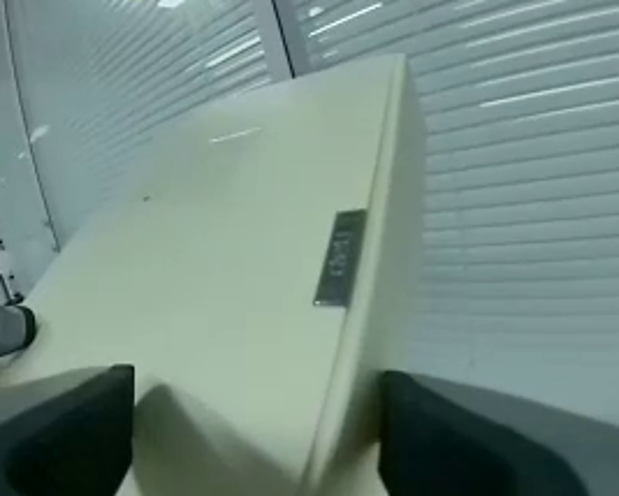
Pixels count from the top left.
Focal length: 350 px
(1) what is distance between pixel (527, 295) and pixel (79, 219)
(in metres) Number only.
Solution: 1.051
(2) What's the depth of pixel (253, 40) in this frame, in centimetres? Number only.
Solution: 43.0
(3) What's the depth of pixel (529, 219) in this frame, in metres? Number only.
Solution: 0.354
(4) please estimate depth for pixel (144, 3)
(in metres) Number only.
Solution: 0.499
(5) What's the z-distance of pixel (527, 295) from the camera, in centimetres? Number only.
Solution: 38.4
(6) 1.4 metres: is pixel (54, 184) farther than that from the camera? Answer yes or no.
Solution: No.
